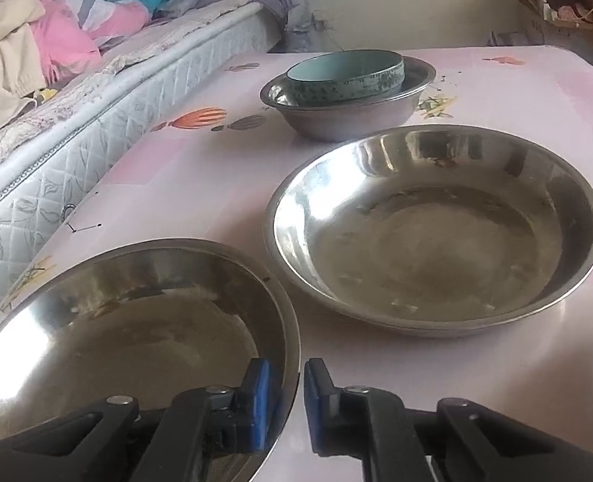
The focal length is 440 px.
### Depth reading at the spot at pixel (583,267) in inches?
It's about 7.0 in away.

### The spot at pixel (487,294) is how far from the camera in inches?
Close to 8.7 in.

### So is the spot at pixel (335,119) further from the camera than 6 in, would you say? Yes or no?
yes

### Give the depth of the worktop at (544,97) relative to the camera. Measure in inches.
16.4 in or so.

